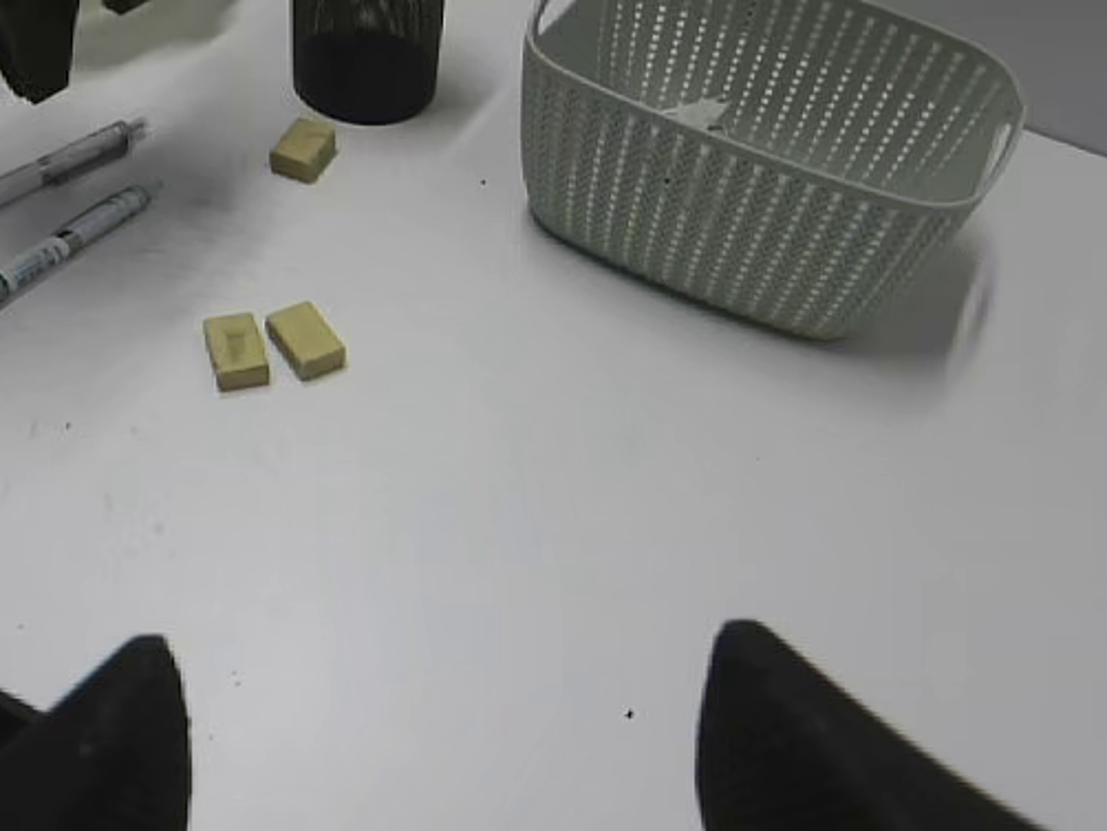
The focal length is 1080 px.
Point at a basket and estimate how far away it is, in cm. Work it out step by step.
Pixel: (772, 159)
Edges: (525, 55), (965, 219)
Span in pixels = √((965 − 525)² + (219 − 55)²) = 470 px
Real span ≈ 19.2 cm
Distance = focal length × real span / span in pixels = 1080 × 19.2 / 470 = 44.1 cm
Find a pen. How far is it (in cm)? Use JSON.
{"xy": [106, 144], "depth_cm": 52.5}
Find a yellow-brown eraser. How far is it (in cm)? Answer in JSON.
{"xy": [312, 347], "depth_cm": 45.3}
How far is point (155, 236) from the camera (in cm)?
49.9
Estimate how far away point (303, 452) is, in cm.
43.1
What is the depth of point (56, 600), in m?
0.381
